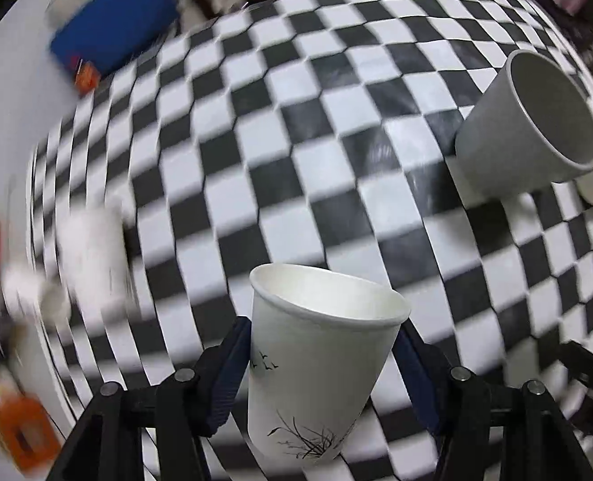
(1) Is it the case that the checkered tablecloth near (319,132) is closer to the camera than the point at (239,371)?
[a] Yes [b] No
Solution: [b] No
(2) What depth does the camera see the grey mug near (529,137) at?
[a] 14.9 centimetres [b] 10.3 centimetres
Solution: [b] 10.3 centimetres
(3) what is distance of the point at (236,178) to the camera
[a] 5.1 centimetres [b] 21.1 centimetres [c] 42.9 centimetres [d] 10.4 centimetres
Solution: [b] 21.1 centimetres
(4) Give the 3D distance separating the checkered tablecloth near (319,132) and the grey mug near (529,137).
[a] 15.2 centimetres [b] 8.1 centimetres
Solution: [a] 15.2 centimetres
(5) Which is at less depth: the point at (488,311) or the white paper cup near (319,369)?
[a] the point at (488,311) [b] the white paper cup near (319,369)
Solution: [b] the white paper cup near (319,369)
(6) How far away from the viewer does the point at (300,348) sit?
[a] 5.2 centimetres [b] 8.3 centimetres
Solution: [b] 8.3 centimetres
